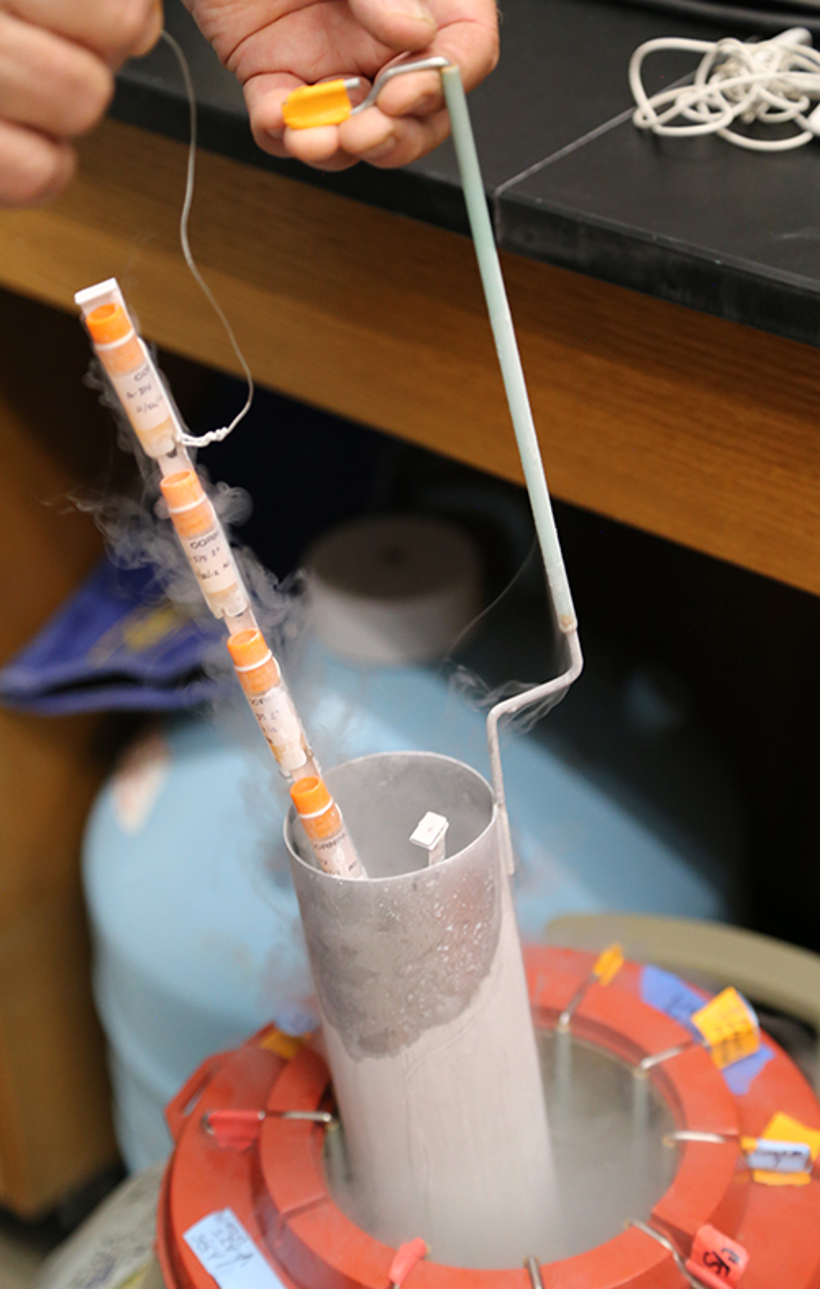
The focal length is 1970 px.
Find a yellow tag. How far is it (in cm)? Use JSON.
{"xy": [728, 1027], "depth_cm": 71.7}
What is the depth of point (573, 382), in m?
0.73
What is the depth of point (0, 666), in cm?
101.7
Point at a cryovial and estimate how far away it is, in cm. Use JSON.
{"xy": [133, 379], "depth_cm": 55.2}
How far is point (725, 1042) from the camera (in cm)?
71.6
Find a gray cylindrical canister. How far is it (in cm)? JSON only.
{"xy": [428, 1019], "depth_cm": 61.6}
